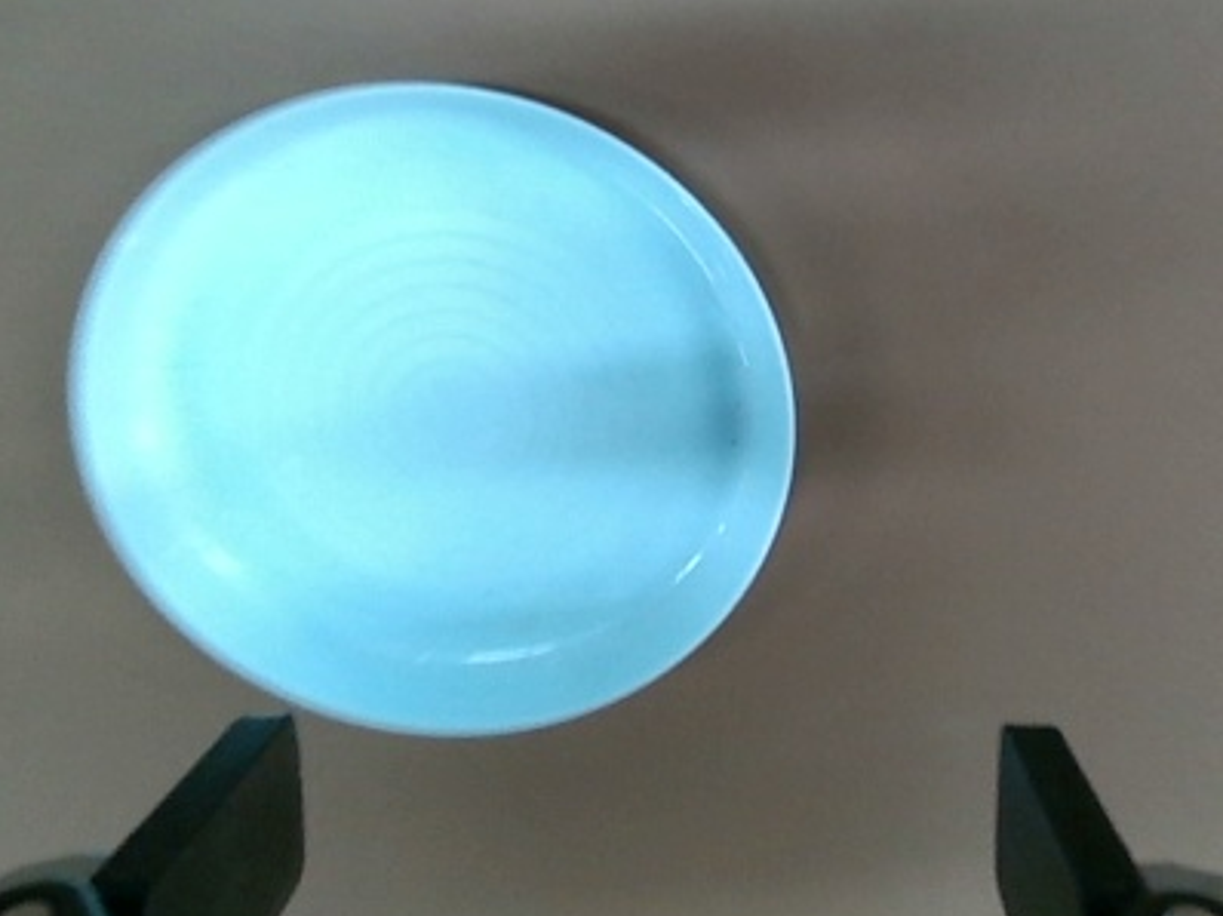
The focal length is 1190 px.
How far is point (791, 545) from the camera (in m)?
0.346
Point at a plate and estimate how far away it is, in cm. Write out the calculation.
Location: (434, 385)
Opposite edges: (72, 408), (791, 408)
Size in the image = 791 - 72 = 719 px
Physical size ≈ 19.1 cm
Depth = focal length * physical size / size in the image = 1190 * 19.1 / 719 = 31.6 cm
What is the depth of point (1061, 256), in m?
0.320
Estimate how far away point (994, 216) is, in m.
0.316
